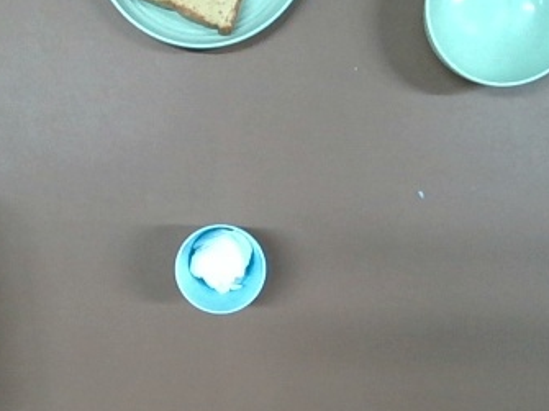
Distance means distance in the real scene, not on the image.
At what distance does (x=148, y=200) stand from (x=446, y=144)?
0.28 m

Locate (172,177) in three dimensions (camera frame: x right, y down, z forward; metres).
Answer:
(-0.098, -0.026, 0.606)

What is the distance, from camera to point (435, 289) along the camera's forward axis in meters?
0.63

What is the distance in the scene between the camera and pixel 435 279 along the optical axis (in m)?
0.63

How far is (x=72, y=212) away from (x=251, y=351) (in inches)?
8.77

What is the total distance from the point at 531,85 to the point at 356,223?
0.20 m

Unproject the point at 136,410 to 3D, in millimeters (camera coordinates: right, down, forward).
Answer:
(-139, 208, 620)

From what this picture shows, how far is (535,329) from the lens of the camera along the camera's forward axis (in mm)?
641

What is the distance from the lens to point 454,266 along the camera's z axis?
631 mm

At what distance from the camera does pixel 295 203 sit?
24.27 inches

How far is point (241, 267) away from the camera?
56.9cm

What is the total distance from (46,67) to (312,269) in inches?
12.53

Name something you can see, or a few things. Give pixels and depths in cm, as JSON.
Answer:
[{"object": "duller grey-blue cup", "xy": [222, 267], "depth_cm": 57.1}]

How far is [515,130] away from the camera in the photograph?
0.63m

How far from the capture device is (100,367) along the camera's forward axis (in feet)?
2.02
